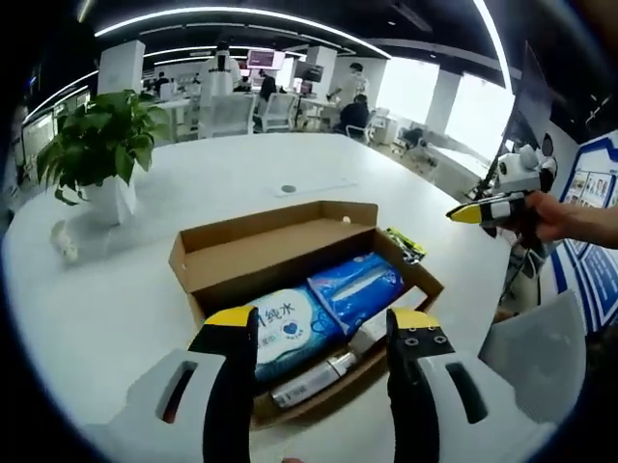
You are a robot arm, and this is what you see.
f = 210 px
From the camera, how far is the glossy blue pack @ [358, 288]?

From the viewpoint of this photo, the glossy blue pack @ [358, 288] is 10.3 in away.

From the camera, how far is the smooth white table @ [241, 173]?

From the viewpoint of this photo, the smooth white table @ [241, 173] is 23.1 in away.

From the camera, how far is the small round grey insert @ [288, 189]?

From the viewpoint of this photo, the small round grey insert @ [288, 189] is 21.6 in away.

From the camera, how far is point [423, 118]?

From the viewpoint of this photo, point [423, 118] is 163.7 in away.

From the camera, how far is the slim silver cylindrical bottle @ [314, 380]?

From the viewpoint of this photo, the slim silver cylindrical bottle @ [314, 380] is 7.1 in away.

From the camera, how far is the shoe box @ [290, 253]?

From the viewpoint of this photo, the shoe box @ [290, 253] is 10.3 in away.

